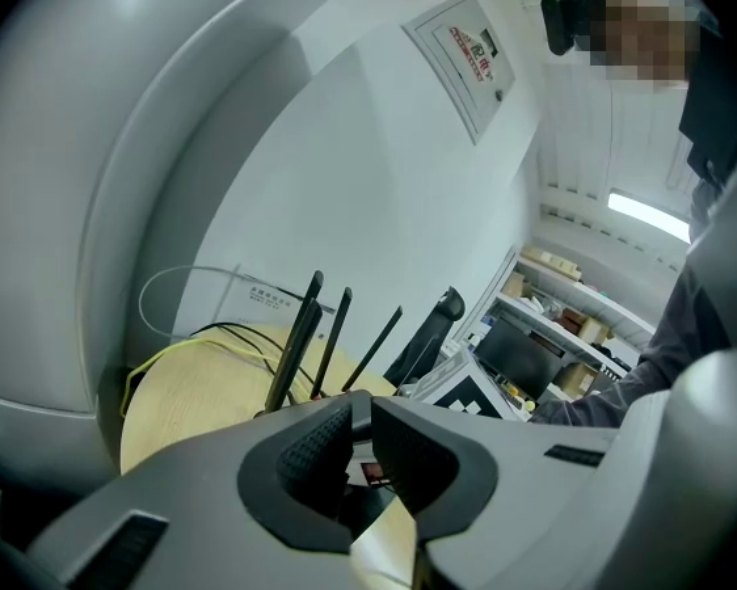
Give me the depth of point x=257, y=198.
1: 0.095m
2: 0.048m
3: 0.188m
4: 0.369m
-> 4
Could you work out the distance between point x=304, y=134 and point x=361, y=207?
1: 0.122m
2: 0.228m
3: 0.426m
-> 2
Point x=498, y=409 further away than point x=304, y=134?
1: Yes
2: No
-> 2
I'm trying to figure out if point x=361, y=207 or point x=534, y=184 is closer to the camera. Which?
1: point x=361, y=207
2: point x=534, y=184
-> 1
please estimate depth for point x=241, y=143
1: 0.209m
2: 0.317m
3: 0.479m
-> 2
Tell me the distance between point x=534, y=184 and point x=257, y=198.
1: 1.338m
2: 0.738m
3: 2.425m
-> 3
